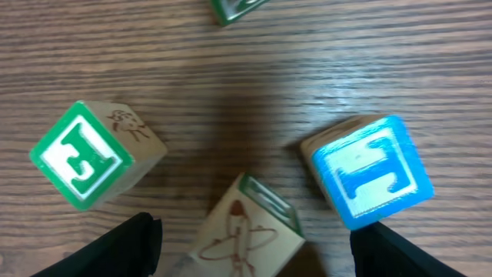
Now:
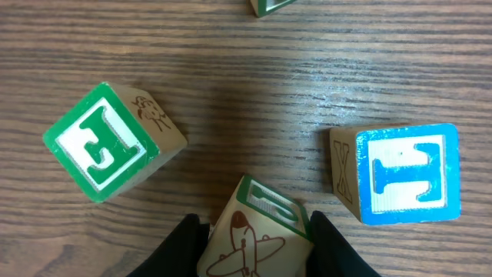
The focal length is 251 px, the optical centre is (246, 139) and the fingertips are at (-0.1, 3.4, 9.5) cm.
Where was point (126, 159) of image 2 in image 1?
[104, 169]
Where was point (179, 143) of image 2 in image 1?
[158, 151]
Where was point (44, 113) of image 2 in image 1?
[37, 132]
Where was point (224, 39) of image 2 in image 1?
[194, 50]
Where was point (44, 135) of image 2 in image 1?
[30, 153]
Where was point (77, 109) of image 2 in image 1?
[57, 127]
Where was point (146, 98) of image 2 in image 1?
[124, 111]
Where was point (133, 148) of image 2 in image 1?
[110, 158]
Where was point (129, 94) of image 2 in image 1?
[105, 109]
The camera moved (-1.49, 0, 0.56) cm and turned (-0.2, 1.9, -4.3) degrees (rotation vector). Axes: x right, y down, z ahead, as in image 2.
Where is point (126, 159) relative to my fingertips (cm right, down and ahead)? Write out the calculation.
In image 1: (104, 169)
Lens distortion: small
Without the rotation = (104, 169) rotated by (0.2, -1.9, 4.3) degrees = (91, 157)
Parallax in x = 91 - 126 = -35 px
Pixels from centre = 91 - 246 = -155 px
Depth = (focal length * move right - pixels from centre * move ahead) / parallax = (251 * (-1.49) - (-155) * 0.56) / (-35) = (-373.99 - (-86.8)) / (-35) = -287.19 / (-35) = 8.2 cm
Right of the camera = (x - centre x) * depth / focal length = (126 - 246) * 8.2 / 251 = -3.9 cm
Down from the camera = (y - centre y) * depth / focal length = (159 - 139) * 8.2 / 251 = 0.7 cm
From the fingertips = (right, down, depth) - fingertips = (-3.9, 0.7, 8.2) - (-0.1, 3.4, 9.5) = (-3.8, -2.7, -1.3) cm
Between the fingers? no
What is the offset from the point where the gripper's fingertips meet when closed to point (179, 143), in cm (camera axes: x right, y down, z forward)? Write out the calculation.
In image 1: (158, 151)
Lens distortion: small
Without the rotation = (158, 151) rotated by (0.2, -1.9, 4.3) degrees = (148, 143)
Parallax in x = 148 - 179 = -31 px
Pixels from centre = 148 - 246 = -98 px
Depth = (focal length * move right - pixels from centre * move ahead) / parallax = (251 * (-1.49) - (-98) * 0.56) / (-31) = (-373.99 - (-54.88)) / (-31) = -319.11 / (-31) = 10.3 cm
Right of the camera = (x - centre x) * depth / focal length = (179 - 246) * 10.3 / 251 = -2.7 cm
Down from the camera = (y - centre y) * depth / focal length = (143 - 139) * 10.3 / 251 = 0.2 cm
From the fingertips = (right, down, depth) - fingertips = (-2.7, 0.2, 10.3) - (-0.1, 3.4, 9.5) = (-2.6, -3.2, 0.8) cm
Between the fingers? no
